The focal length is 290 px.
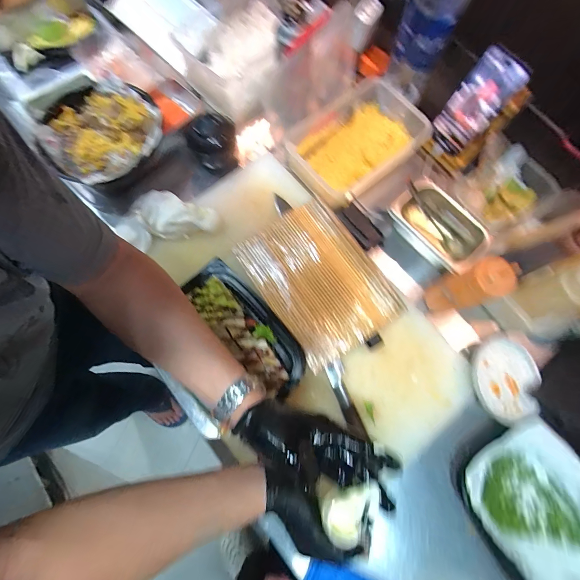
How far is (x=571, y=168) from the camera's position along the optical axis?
1.708 feet

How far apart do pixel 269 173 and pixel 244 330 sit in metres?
0.332

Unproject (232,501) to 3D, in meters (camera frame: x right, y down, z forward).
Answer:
(-0.061, 0.225, 0.314)

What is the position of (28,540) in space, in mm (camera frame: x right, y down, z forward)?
(-222, 213, 250)

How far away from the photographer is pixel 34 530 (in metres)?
0.257

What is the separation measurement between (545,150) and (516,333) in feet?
1.067

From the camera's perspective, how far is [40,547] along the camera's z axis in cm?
24.9

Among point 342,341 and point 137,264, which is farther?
point 342,341

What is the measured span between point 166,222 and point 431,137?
0.542m

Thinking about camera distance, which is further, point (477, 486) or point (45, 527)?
point (477, 486)

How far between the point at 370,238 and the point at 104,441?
122.8 centimetres

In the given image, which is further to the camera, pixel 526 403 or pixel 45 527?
pixel 526 403

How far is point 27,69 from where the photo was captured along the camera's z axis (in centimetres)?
59.9

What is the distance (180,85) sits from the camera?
0.576 m

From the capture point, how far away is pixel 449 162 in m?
0.591

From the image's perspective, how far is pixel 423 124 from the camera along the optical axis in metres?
0.560

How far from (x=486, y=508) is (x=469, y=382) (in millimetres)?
185

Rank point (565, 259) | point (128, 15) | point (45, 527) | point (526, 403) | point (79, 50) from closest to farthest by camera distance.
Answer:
point (45, 527), point (565, 259), point (526, 403), point (79, 50), point (128, 15)

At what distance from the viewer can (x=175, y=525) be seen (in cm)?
28.9

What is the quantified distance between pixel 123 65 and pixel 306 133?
0.412 m

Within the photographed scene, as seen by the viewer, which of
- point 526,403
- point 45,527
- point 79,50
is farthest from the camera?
point 79,50

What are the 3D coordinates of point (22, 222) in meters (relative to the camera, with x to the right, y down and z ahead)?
(-0.212, -0.053, 0.234)

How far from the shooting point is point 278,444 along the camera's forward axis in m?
0.274
